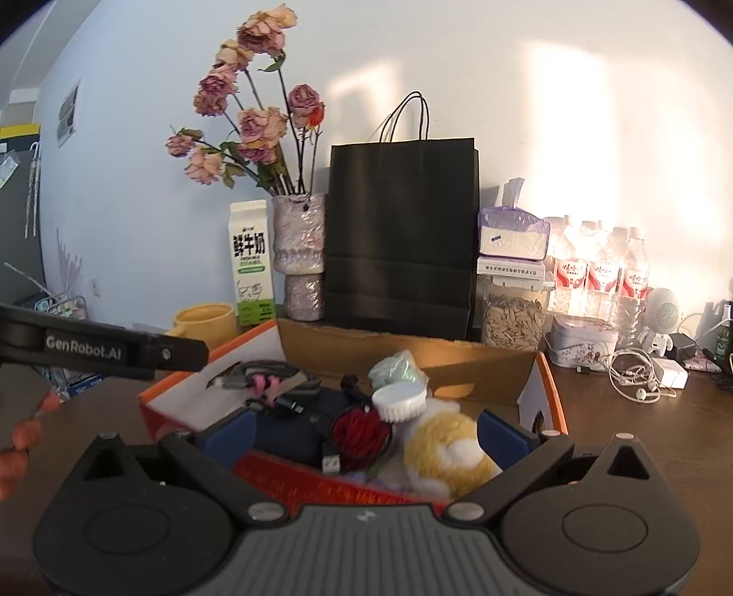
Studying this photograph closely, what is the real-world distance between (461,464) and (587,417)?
0.24 metres

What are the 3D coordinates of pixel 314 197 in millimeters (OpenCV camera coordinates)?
(-93, -236, 564)

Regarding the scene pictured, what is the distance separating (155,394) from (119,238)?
1.19 metres

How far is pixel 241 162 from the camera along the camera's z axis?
0.59m

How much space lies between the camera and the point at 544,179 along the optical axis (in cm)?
49.8

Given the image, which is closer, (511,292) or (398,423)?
(398,423)

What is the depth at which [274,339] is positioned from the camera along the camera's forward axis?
0.43 m

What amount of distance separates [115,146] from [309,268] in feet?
3.72

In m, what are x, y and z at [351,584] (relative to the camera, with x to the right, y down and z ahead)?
(-0.002, 0.036, 0.039)

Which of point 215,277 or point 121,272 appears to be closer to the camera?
point 215,277

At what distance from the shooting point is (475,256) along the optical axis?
489 millimetres

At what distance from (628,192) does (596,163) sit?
0.08 m

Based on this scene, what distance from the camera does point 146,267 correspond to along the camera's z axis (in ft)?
3.30

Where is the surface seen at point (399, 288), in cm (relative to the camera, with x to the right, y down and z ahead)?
(5.3, -7.0, 55.3)

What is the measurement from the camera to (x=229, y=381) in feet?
0.90

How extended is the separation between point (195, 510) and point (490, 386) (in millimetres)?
359

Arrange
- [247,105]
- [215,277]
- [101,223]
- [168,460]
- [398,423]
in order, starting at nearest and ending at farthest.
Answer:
[168,460] < [398,423] < [247,105] < [215,277] < [101,223]

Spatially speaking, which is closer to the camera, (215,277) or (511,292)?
(511,292)

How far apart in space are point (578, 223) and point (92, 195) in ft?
5.80

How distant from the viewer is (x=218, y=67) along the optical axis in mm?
406

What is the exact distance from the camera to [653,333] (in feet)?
1.48

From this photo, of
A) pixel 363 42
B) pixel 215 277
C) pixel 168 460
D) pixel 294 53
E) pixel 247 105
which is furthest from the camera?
pixel 215 277

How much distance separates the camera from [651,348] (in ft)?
1.49
